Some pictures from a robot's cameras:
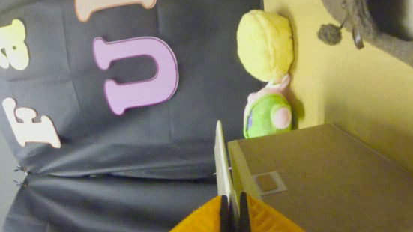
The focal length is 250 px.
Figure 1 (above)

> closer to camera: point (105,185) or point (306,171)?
Point (306,171).
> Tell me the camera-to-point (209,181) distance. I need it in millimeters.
1038 mm.
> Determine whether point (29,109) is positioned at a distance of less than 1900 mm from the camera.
Yes.
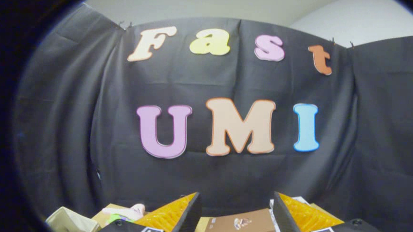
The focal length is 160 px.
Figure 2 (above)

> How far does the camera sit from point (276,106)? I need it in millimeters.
810 mm.
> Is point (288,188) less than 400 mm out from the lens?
No.
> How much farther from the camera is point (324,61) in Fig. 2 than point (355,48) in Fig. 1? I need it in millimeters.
570 mm.
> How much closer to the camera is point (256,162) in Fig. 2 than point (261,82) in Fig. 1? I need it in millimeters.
143 mm.
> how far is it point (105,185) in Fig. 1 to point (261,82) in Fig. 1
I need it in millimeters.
892 mm.
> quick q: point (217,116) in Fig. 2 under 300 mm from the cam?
No.
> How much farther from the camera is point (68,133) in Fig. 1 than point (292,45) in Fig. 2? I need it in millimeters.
212 mm.
